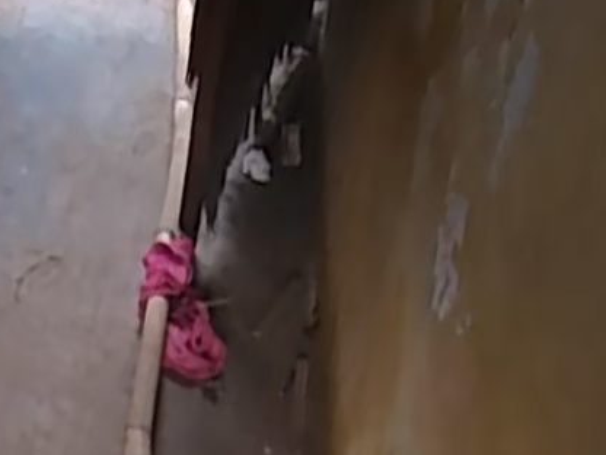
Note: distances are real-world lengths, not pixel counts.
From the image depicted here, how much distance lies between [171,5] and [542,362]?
73.30 inches

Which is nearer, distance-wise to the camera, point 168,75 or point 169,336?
point 169,336

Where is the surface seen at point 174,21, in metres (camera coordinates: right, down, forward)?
(-0.297, -0.472, 2.543)

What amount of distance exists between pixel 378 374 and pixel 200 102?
882 millimetres

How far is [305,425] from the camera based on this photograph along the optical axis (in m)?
1.695

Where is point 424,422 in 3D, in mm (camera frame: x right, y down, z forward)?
(125, 201, 1145)

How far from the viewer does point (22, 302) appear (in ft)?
5.987

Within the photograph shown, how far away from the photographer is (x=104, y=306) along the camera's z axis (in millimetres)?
1814

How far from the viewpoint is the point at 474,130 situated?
111.9 cm

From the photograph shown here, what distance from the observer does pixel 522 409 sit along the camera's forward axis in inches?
34.17

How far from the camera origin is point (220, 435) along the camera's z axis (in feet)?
5.614

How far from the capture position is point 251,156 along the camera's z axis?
7.046 ft

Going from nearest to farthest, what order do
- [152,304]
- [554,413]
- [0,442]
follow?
[554,413], [0,442], [152,304]

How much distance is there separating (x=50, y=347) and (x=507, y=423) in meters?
0.951

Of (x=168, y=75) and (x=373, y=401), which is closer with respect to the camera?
(x=373, y=401)

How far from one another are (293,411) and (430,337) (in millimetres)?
606

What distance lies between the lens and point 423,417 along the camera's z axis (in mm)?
1148

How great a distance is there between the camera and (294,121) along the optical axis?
2.421 metres

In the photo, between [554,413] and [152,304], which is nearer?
[554,413]

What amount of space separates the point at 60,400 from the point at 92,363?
0.142m

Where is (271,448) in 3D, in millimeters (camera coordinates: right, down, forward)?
(-48, 341, 1688)

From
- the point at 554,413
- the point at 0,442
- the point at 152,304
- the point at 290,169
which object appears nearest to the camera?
the point at 554,413

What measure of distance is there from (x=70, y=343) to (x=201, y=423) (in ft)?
0.871
